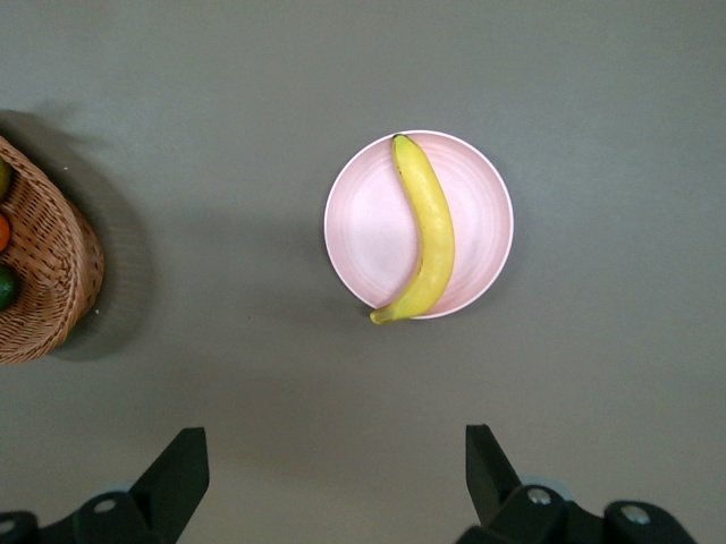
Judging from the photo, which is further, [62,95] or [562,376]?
[62,95]

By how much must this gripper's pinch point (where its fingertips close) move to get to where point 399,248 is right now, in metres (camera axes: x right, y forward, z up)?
(0.048, 0.318, 0.087)

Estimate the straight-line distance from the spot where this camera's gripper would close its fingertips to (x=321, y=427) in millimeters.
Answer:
394

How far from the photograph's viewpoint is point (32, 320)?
1.791 ft

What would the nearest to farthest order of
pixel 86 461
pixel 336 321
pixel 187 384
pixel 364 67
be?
1. pixel 364 67
2. pixel 336 321
3. pixel 187 384
4. pixel 86 461

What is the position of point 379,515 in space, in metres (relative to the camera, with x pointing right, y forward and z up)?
(0.017, 0.541, -0.299)

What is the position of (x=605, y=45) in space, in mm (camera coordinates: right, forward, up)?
(237, 430, 226)

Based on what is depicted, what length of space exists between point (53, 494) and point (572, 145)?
31.33 inches

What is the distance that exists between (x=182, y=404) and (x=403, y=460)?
286 millimetres

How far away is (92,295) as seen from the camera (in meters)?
0.521

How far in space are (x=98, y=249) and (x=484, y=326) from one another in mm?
464

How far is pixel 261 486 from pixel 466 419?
275 mm

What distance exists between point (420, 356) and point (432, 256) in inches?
5.04

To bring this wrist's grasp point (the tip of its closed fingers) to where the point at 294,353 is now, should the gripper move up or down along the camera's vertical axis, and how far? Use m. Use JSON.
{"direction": "down", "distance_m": 0.035}

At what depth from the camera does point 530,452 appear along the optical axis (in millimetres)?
503

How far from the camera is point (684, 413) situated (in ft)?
1.549

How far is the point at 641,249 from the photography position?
0.454 metres

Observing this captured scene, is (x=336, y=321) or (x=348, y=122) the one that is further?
(x=336, y=321)

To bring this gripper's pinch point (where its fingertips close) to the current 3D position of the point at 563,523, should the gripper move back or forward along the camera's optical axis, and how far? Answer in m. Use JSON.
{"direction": "back", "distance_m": 0.068}

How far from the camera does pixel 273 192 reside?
0.499 m

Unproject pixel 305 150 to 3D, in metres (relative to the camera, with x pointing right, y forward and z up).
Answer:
(-0.067, 0.487, 0.137)

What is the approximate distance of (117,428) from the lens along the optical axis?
0.574 metres

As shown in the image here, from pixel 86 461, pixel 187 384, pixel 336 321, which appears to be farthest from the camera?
pixel 86 461

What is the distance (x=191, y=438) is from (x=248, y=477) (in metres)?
0.477

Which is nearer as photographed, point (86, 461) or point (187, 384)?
point (187, 384)

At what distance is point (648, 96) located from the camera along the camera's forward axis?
432mm

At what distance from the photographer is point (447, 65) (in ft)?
1.488
